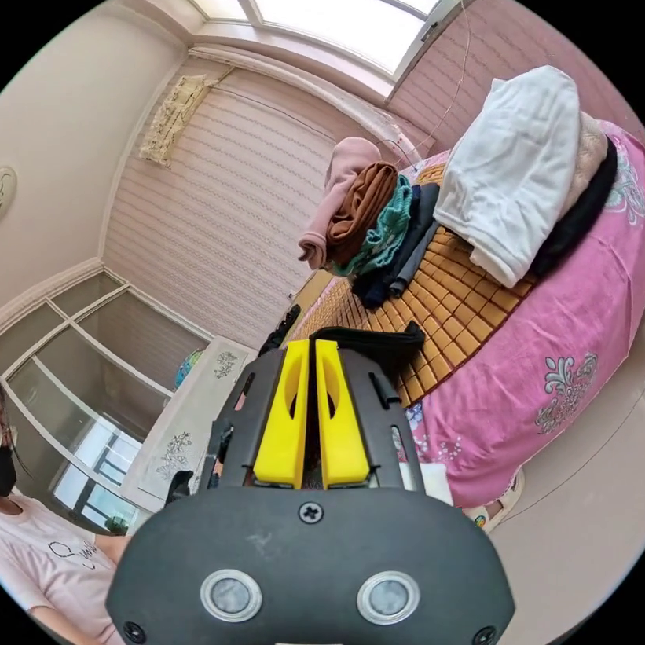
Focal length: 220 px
Estimate the camera's range to the spot at pixel (273,225). Roughly is fine. Answer: About 2.1 m.
What distance separates the spot at pixel (395,233) from the spot at pixel (199,179)? Roughly is fine. Answer: About 2.3 m.
Which is further off, the spot at pixel (395,233) or the spot at pixel (177,306)? Answer: The spot at pixel (177,306).
